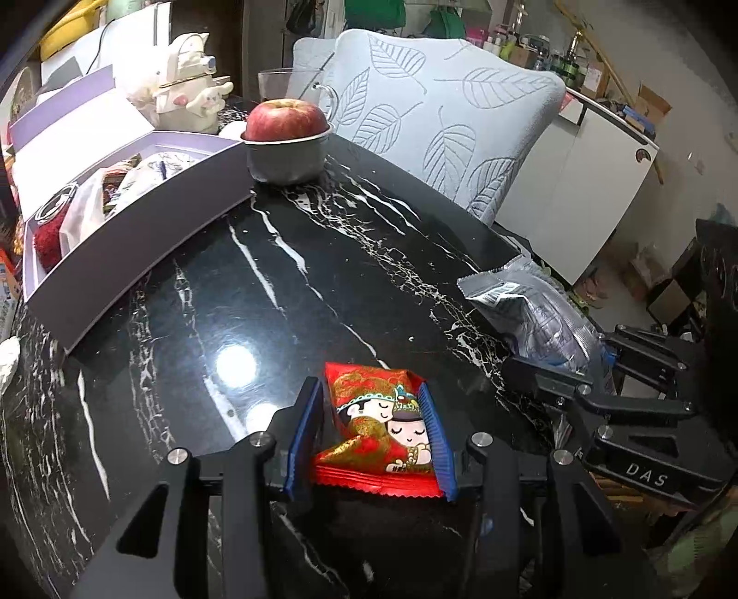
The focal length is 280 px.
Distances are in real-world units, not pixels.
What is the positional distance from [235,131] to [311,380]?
0.36 meters

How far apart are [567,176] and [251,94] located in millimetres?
3536

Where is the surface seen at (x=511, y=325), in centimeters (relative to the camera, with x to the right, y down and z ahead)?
(7.6, 0.7, 13.7)

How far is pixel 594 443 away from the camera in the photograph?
0.07 m

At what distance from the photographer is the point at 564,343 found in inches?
4.51

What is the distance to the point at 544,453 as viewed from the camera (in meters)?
0.12

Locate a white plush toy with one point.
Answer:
[189, 83]

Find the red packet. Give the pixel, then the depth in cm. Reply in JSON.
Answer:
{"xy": [381, 424], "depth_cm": 9.5}

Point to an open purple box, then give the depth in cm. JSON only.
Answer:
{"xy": [139, 231], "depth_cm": 14.7}

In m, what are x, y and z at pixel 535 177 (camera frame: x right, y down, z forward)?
(0.856, -0.690, 1.145)

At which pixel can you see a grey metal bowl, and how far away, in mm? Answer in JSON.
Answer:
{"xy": [286, 159], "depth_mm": 216}

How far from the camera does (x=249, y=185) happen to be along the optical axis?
22.7 cm

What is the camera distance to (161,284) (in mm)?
164

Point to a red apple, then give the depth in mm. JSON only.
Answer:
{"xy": [286, 121], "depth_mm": 191}

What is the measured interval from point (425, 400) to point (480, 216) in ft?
1.13

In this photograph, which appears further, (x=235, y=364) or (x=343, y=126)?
(x=343, y=126)

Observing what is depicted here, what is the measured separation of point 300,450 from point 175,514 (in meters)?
0.04

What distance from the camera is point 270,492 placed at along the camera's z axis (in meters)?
0.06

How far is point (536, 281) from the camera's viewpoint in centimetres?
13.3

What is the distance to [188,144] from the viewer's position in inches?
9.00

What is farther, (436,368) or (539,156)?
(539,156)

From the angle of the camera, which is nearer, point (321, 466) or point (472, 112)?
point (321, 466)
